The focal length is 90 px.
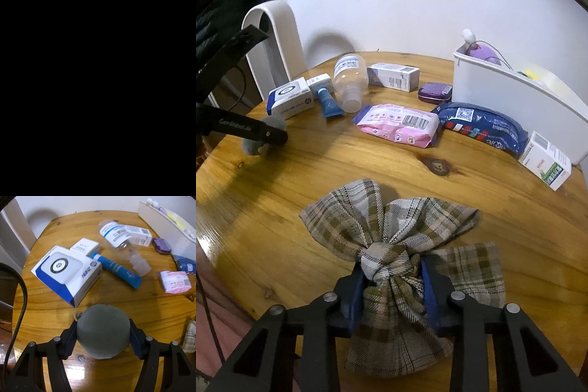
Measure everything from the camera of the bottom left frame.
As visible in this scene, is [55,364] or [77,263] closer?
[55,364]

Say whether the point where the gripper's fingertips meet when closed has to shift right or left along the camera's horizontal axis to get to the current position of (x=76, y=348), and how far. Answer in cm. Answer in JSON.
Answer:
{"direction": "left", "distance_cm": 3.8}

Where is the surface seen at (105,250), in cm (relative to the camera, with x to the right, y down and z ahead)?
(1.5, -9.7, 18.9)

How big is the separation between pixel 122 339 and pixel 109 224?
190 mm

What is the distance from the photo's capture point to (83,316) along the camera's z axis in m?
0.100

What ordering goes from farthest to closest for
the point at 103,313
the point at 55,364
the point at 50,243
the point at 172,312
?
the point at 50,243
the point at 172,312
the point at 103,313
the point at 55,364

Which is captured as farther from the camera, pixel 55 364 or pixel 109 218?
pixel 109 218

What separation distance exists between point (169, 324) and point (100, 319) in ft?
0.456

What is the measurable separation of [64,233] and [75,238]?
50 millimetres

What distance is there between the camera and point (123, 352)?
11.8 cm

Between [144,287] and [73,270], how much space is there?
0.419 feet

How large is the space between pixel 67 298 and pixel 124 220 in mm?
341

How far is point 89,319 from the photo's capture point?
0.315ft

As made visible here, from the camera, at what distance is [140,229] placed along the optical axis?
18.0cm

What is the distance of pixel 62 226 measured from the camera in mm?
239

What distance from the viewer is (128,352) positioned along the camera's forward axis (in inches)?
4.64

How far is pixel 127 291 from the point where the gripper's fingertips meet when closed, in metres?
0.066

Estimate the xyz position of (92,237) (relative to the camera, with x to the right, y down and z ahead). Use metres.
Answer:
(-0.015, -0.143, 0.205)

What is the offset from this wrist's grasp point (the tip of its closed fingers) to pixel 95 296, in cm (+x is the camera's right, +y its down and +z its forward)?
(-1.0, -3.5, 2.0)

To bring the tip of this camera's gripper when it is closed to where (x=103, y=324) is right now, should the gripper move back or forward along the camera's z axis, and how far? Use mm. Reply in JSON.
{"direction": "back", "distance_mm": 37}

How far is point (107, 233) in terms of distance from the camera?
0.481 ft

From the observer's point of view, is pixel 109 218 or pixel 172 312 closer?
pixel 172 312

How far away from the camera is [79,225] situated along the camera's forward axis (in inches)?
9.14

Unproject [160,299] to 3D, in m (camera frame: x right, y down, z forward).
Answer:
(0.119, 0.010, 0.147)

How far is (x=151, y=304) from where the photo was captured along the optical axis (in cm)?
14.4

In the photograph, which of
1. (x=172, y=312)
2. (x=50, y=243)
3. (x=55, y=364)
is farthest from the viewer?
(x=50, y=243)

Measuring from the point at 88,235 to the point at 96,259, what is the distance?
99 mm
